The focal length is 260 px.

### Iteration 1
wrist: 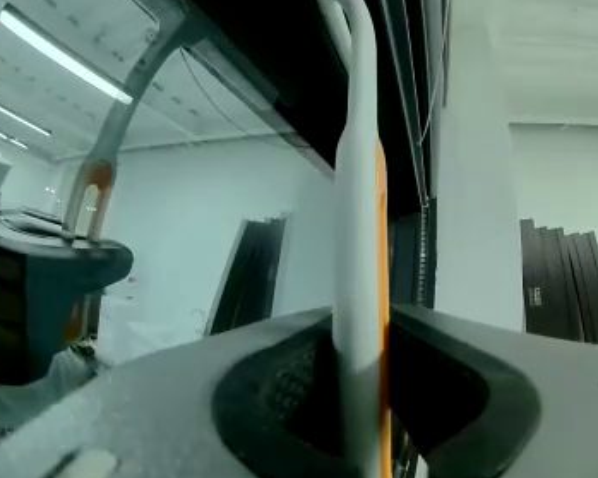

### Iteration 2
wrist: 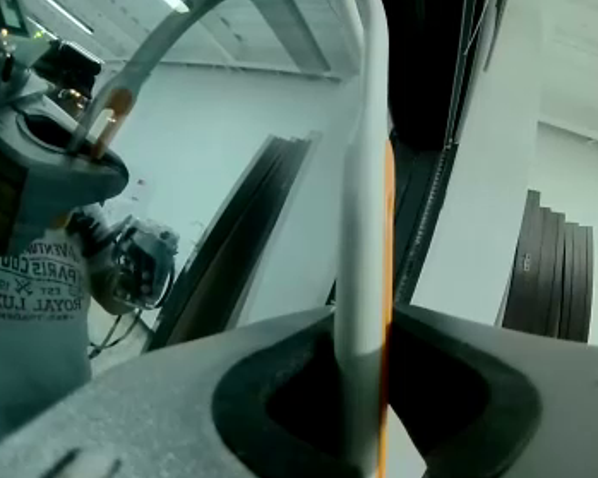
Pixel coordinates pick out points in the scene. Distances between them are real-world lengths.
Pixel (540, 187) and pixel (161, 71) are 176.9 in apart.
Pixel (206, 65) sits 107.5 in from the camera.
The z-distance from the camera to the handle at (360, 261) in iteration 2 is 3.3 in.
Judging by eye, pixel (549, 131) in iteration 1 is 49.5 in from the camera.
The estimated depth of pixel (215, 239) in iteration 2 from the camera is 48.5 in.
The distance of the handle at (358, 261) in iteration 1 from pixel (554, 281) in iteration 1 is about 38.4 in.
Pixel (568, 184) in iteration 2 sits 46.8 in from the camera.
